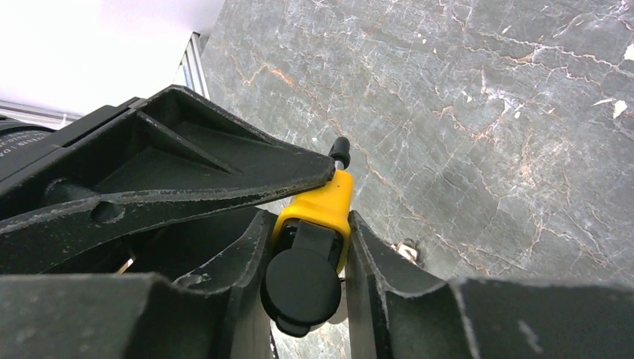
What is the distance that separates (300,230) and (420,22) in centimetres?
20.2

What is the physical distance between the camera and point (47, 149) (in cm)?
10.7

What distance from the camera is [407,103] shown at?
0.240 m

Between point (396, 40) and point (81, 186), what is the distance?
0.233 meters

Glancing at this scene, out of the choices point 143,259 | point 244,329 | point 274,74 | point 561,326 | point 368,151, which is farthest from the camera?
point 274,74

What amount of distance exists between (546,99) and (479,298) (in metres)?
0.181

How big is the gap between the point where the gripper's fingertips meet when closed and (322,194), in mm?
26

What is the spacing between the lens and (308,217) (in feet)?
0.378

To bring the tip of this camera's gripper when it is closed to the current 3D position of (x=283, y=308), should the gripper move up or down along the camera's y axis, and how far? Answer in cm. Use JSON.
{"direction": "down", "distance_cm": 1.9}

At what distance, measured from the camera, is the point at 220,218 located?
6.67 inches

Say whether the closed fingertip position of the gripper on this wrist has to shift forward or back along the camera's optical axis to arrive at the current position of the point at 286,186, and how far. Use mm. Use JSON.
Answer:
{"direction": "back", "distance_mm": 28}

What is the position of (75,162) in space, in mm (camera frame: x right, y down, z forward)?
(-81, -6, 108)

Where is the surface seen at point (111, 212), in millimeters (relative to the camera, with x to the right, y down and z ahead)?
(-65, 10, 103)

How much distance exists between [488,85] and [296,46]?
0.226 meters

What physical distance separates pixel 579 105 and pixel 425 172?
0.090 m

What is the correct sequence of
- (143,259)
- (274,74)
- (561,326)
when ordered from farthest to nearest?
(274,74), (143,259), (561,326)

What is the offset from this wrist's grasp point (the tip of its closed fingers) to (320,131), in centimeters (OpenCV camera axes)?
(0.6, -6.4, 16.4)

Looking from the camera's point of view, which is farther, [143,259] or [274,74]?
[274,74]

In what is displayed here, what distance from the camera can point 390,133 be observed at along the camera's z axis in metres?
0.249

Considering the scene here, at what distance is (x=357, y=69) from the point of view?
28.3 centimetres

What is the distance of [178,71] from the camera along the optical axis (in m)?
0.693

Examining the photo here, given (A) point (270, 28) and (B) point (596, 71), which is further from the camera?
(A) point (270, 28)

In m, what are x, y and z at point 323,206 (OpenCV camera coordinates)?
(0.003, 0.009, 0.121)

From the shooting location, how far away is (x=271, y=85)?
0.393 metres

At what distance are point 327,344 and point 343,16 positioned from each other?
0.977 ft

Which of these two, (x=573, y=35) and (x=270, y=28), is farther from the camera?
(x=270, y=28)

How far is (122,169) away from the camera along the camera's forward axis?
124 mm
